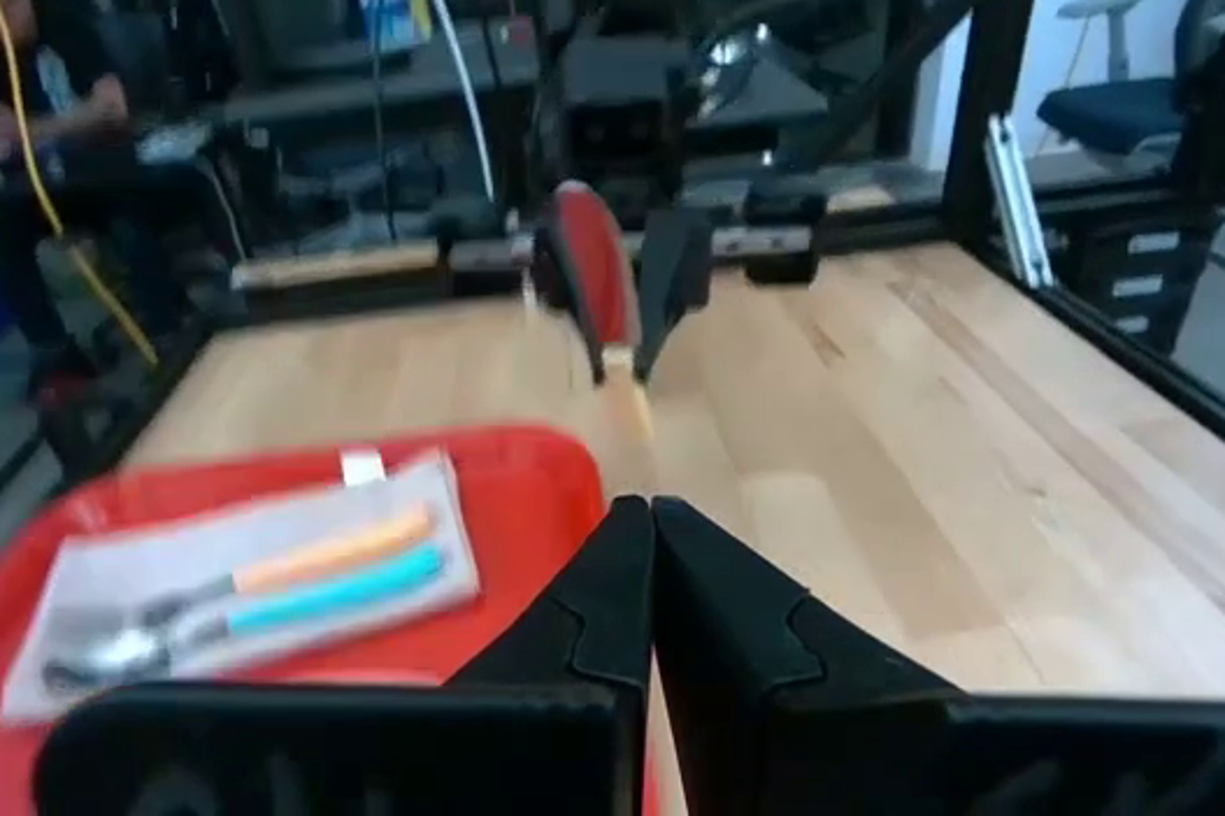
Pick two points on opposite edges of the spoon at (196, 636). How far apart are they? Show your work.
Real size: about 19.5 cm
Edges: (46, 678), (440, 569)
Size in the image = sqrt((440 - 46)^2 + (678 - 569)^2) = 409 px
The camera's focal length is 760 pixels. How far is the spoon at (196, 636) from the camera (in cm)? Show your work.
Distance from the camera = focal length * real size / size in the image = 760 * 19.5 / 409 = 36.2 cm
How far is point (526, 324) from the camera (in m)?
0.662
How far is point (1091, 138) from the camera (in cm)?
204.1
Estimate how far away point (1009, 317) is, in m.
0.581
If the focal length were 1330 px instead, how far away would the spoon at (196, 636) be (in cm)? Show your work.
Distance from the camera = focal length * real size / size in the image = 1330 * 19.5 / 409 = 63.4 cm
